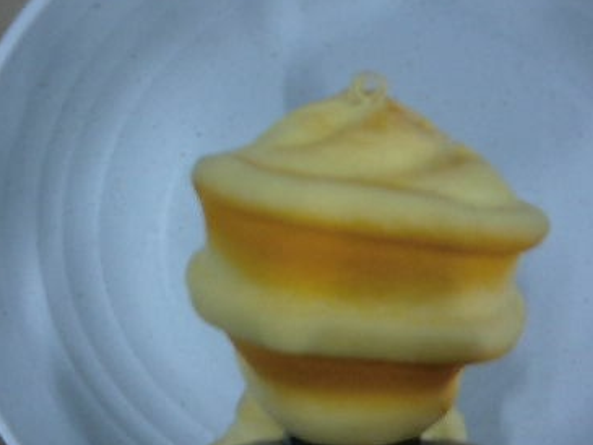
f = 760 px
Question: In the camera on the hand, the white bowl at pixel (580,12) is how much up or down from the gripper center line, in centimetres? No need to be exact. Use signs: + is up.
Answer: +8

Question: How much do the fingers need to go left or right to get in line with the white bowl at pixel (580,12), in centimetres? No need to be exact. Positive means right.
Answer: +5

